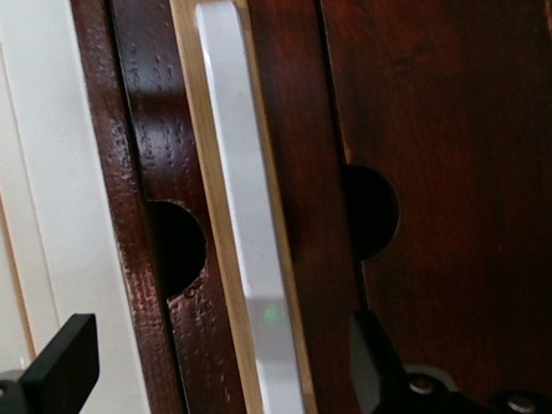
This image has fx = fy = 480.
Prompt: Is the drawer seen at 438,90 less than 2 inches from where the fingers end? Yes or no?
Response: No.

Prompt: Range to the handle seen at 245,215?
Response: 6.3 inches.

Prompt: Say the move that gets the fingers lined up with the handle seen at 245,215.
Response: 0.4 inches to the right / 1.2 inches up.

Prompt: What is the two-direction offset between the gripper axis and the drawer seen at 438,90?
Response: 3.4 inches to the right / 2.7 inches up.

